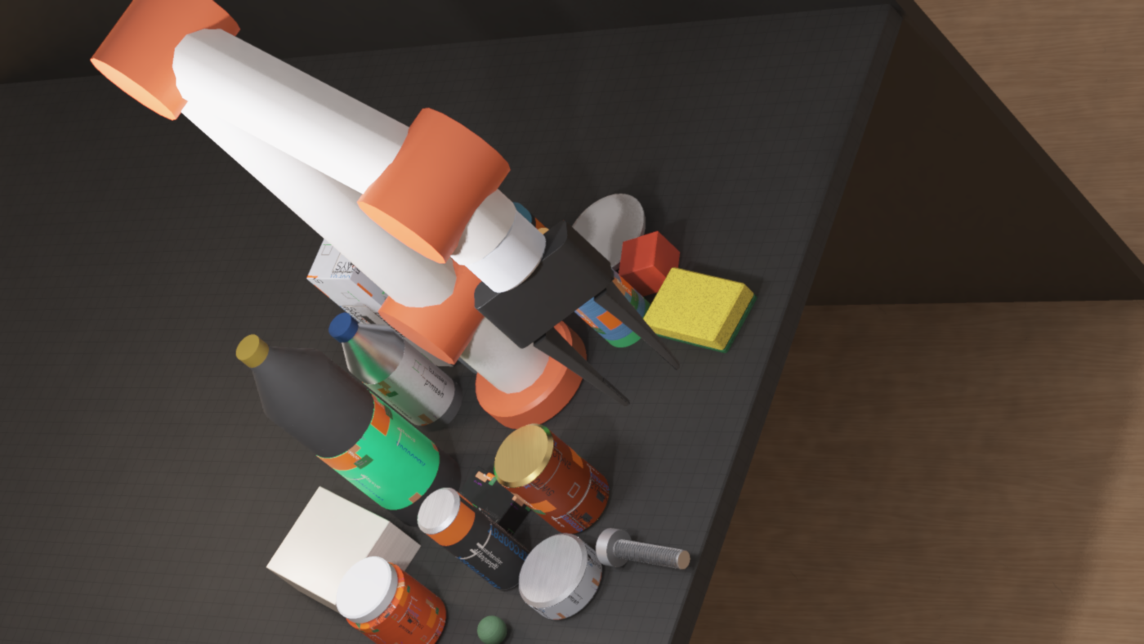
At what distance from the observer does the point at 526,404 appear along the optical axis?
3.44 metres

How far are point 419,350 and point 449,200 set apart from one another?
0.71 m

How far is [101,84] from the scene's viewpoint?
14.140ft

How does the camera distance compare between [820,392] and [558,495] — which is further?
[820,392]

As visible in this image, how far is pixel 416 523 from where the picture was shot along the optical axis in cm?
348.7

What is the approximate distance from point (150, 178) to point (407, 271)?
924mm

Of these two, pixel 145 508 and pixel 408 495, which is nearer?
pixel 408 495

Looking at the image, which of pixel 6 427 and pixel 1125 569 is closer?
pixel 1125 569

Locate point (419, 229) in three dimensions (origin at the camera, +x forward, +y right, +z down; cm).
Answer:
(288.4, -13.6, -8.3)

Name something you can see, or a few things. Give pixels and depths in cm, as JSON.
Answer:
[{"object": "jar", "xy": [389, 604], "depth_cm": 332.8}, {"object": "bottle", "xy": [398, 373], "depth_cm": 348.6}]

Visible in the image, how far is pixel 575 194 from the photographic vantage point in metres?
3.63

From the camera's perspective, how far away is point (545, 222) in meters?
3.63

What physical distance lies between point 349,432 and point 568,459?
0.24 metres

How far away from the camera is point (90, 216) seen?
4.17 m

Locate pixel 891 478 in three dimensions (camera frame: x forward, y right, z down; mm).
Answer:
(3989, 393, 193)

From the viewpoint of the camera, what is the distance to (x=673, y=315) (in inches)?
133.47

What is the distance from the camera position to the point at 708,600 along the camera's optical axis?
4.06 metres

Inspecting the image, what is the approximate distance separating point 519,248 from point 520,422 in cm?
54.0
